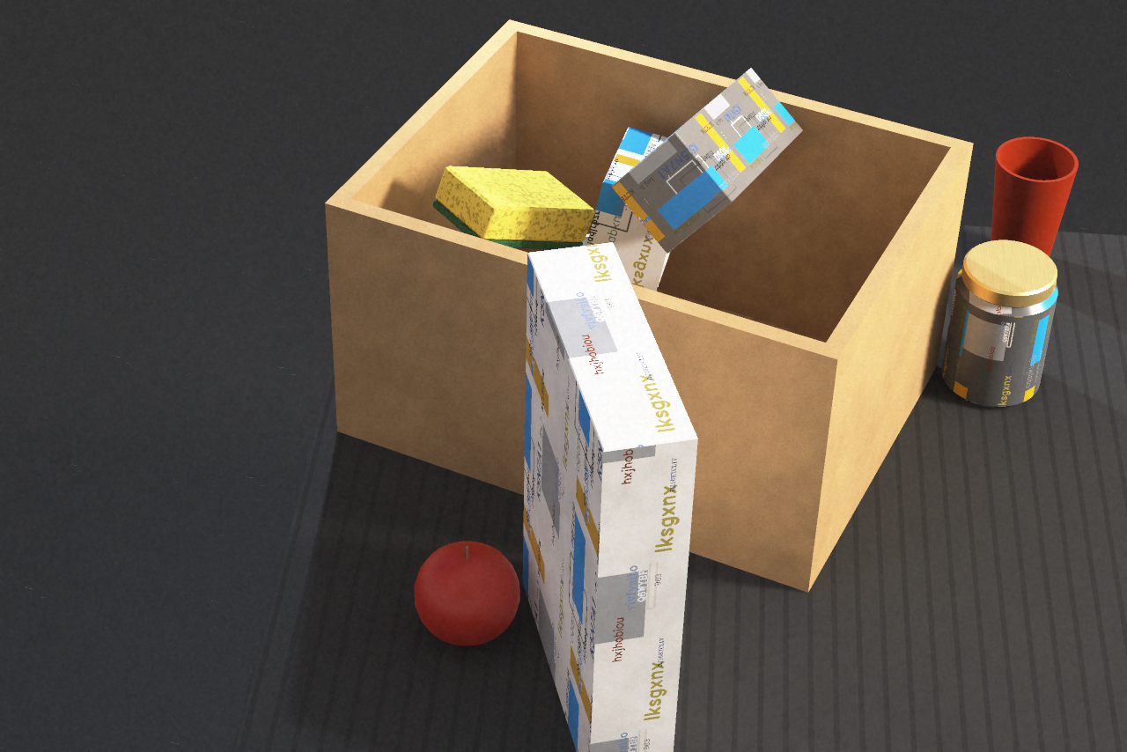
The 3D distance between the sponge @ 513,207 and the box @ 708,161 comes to 0.5 feet.
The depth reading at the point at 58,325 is 9.5 feet.
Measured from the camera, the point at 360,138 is 10.7 feet away.
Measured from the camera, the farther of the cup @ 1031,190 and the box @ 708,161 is the cup.
